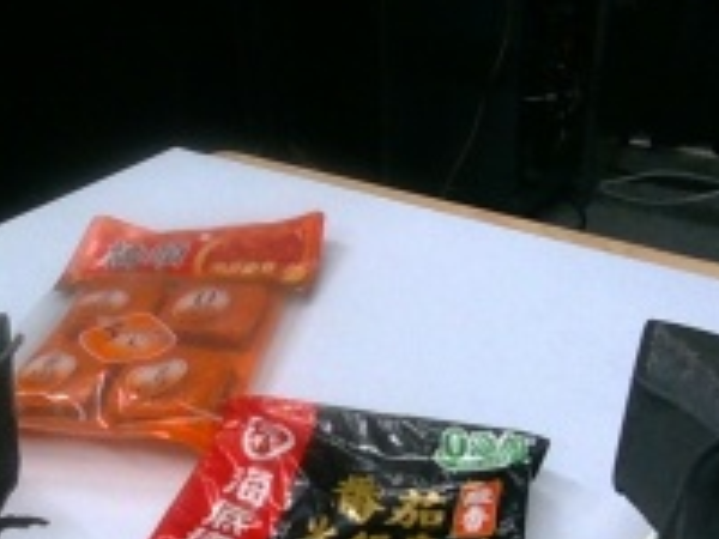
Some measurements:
### what's the real distance point (x=530, y=66) to point (x=426, y=55)
A: 54 cm
B: 5 cm
C: 25 cm
D: 12 cm
C: 25 cm

### How far back from the lens is point (x=702, y=159)?
A: 225 cm
B: 1083 cm
C: 494 cm
A: 225 cm

### Can you tell how far point (x=530, y=66) is from the camera?
A: 353 cm
B: 699 cm
C: 179 cm
D: 90 cm
C: 179 cm

### What is the direct line distance between point (x=702, y=159) and point (x=566, y=44)?
A: 165 cm
B: 51 cm
C: 92 cm
D: 295 cm
B: 51 cm

### Taking point (x=426, y=55) as the reference, how far behind it is point (x=566, y=44) in depth?
A: 38 cm
B: 27 cm
A: 38 cm

### Next, the distance between point (x=702, y=12) and point (x=573, y=404).
A: 198 cm
B: 355 cm
C: 635 cm
D: 111 cm
A: 198 cm

### Tell me the distance between the camera and point (x=666, y=91).
A: 225 cm
B: 99 cm
C: 150 cm
A: 225 cm

### Would point (x=702, y=12) be farther from the viewpoint than point (x=573, y=404)?
A: No
B: Yes
B: Yes

